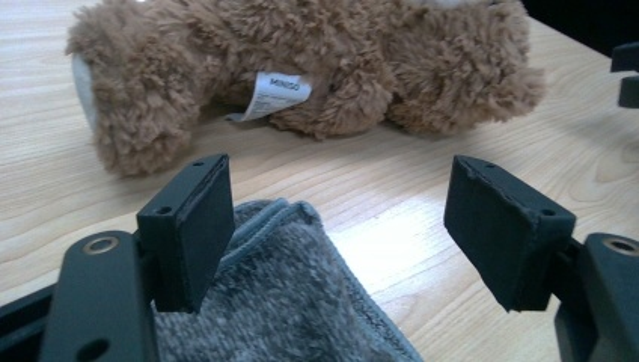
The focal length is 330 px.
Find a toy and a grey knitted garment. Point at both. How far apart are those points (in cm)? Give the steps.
Toy: at (416, 64), depth ~ 21.9 cm
Grey knitted garment: at (290, 311), depth ~ 14.6 cm
Difference in the image plane ~ 15.7 cm
Depth difference = 21.9 - 14.6 = 7.3 cm
Distance = sqrt(difference in the image plane**2 + depth difference**2) = sqrt(15.7**2 + 7.3**2) = 17.3 cm
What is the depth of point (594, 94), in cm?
37.8
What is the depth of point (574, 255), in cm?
7.1
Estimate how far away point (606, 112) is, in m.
0.354
